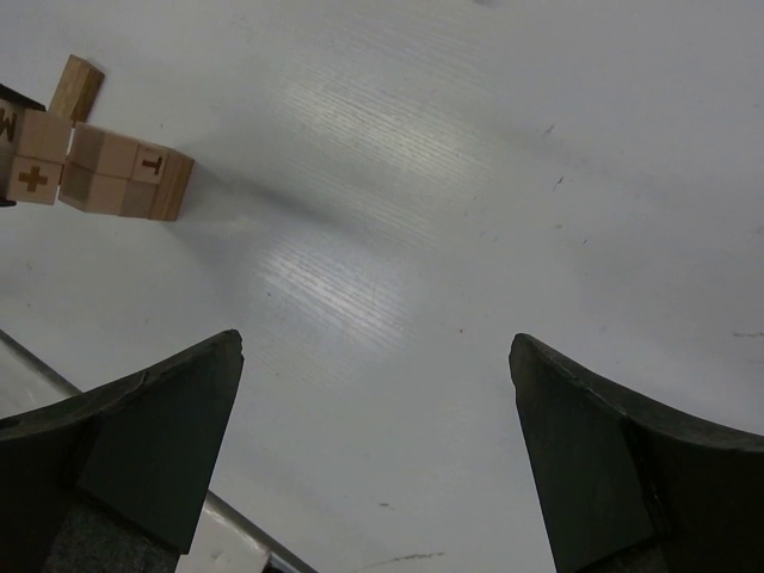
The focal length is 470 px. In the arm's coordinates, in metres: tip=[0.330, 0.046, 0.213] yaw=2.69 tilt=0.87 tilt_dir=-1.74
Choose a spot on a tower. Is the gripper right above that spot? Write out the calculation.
Tower: at (119, 180)
Spot straight below the gripper: (475, 295)
Error right in the image ≈ -0.255 m
Error up in the image ≈ 0.086 m
Image right, in the arm's axes = (cos(yaw), sin(yaw)) = (cos(2.69), sin(2.69)) = (-0.900, 0.436)
Image up, in the arm's axes = (-sin(yaw), cos(yaw)) = (-0.436, -0.900)
Move = error right × image right + error up × image up = -0.255 × (-0.900, 0.436) + 0.086 × (-0.436, -0.900) = (0.192, -0.189) m
New position = tip + move = (0.330, 0.046) + (0.192, -0.189) = (0.522, -0.143) m
Length of the move = √(0.192² + (-0.189)²) = 0.269 m
Lined up (within 0.02 m)? 0.269 ≥ 0.02, so no
